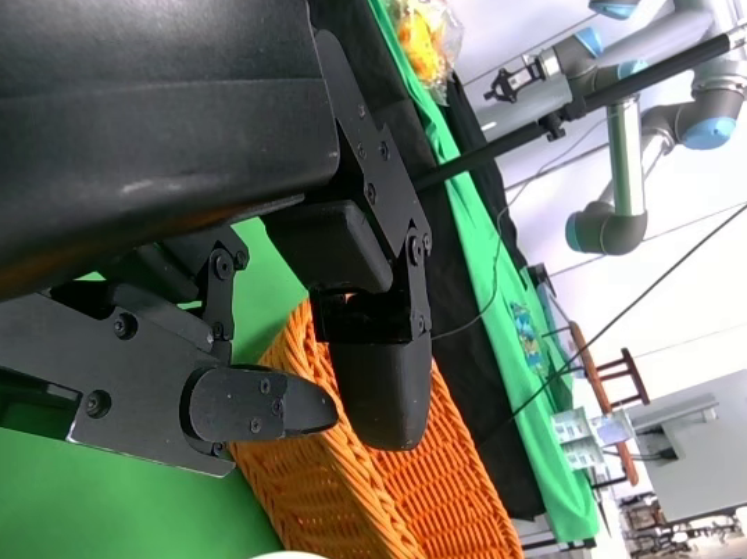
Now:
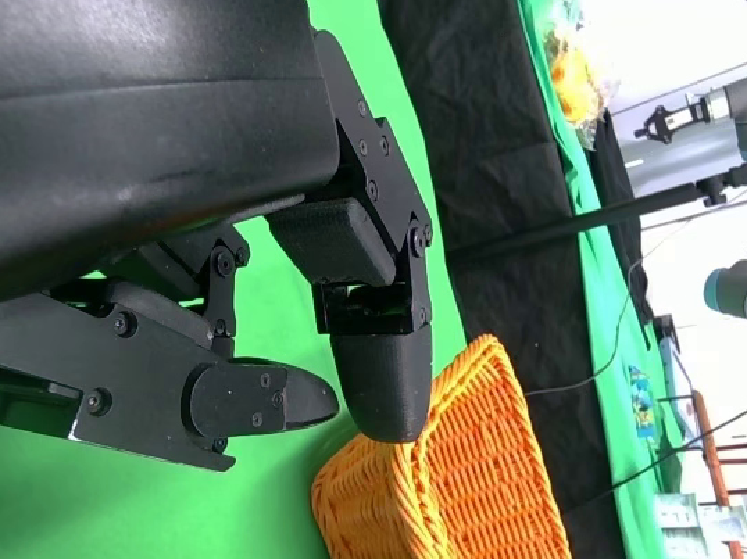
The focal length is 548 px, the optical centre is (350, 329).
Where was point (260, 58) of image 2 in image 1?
on the gripper
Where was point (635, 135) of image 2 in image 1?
[485, 97]
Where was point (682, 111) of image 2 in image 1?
[521, 71]
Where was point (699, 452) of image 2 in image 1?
[582, 374]
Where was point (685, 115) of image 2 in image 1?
[524, 75]
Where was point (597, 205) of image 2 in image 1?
[457, 154]
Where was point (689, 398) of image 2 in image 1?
[567, 329]
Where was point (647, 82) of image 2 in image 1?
[489, 51]
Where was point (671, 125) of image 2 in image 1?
[514, 85]
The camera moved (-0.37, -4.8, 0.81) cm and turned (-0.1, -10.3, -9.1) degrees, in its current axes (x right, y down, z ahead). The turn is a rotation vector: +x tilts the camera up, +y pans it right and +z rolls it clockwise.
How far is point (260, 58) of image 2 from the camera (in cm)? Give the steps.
Same point in image 1: it moves with the camera, so can't triangulate
Depth by eye ≈ 7.1 cm
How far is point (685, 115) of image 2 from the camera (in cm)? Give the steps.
Same point in image 1: (524, 75)
Lens distortion: small
With the camera's turn undone = (524, 75) rotated by (0.1, 10.3, 9.1) degrees = (683, 94)
Shift in y = 94 - 115 = -21 px
Pixels from centre = 94 - 329 = -235 px
Depth = (focal length · move down - pixels from centre · move ahead) / shift = (548 · (-4.8) - (-235) · 0.81) / (-21) = (-2630.4 - (-190.35)) / (-21) = -2440.05 / (-21) = 116.2 cm
